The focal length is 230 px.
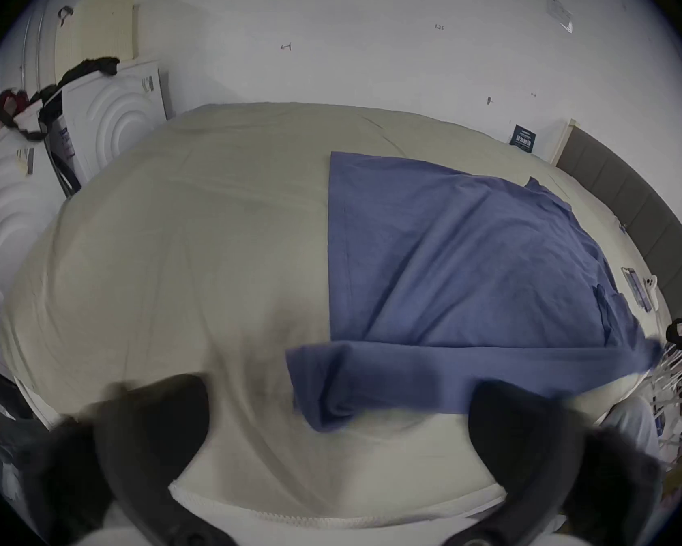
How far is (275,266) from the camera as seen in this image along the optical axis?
0.692 ft

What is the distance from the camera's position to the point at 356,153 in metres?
0.391

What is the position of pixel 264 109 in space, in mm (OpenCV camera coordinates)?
(-263, -561, 633)

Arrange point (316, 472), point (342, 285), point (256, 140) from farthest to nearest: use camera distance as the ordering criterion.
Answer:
1. point (256, 140)
2. point (342, 285)
3. point (316, 472)

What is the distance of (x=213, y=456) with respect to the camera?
10.4 cm

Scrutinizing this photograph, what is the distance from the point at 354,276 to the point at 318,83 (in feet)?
3.293

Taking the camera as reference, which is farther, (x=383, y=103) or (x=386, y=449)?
(x=383, y=103)

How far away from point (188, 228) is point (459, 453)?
345 millimetres

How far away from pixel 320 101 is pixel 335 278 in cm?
99.1

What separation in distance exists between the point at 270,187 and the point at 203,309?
0.635 ft

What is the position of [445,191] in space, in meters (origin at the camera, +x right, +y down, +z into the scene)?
(0.158, -0.123, 0.310)

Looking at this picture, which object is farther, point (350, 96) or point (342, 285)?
point (350, 96)

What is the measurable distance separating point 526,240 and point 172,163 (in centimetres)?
63.2

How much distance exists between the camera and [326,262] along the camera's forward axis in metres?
0.219

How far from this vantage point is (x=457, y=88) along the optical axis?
74.3cm

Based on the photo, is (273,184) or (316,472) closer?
(316,472)

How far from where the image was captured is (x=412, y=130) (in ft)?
1.907

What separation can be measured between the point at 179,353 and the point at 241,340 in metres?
0.056

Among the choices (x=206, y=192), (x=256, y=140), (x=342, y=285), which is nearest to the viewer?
(x=342, y=285)

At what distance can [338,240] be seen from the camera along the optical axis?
0.239 metres

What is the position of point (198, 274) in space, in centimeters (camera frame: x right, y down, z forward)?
(-13.9, 0.1, 19.7)

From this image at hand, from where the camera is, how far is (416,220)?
269mm

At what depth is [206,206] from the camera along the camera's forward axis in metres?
0.262
